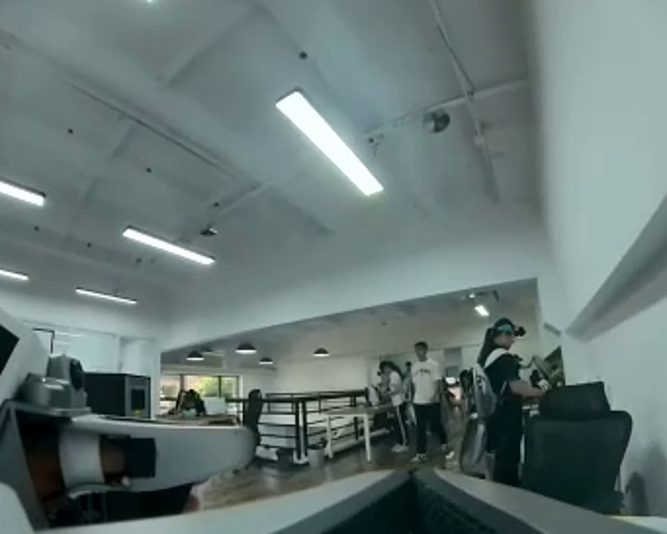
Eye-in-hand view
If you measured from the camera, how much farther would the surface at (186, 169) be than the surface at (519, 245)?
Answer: Approx. 74 cm
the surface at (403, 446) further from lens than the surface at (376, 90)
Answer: Yes
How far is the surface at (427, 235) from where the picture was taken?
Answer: Approx. 359 cm
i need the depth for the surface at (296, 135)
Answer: Approx. 288 cm
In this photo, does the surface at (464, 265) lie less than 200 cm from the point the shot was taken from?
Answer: No
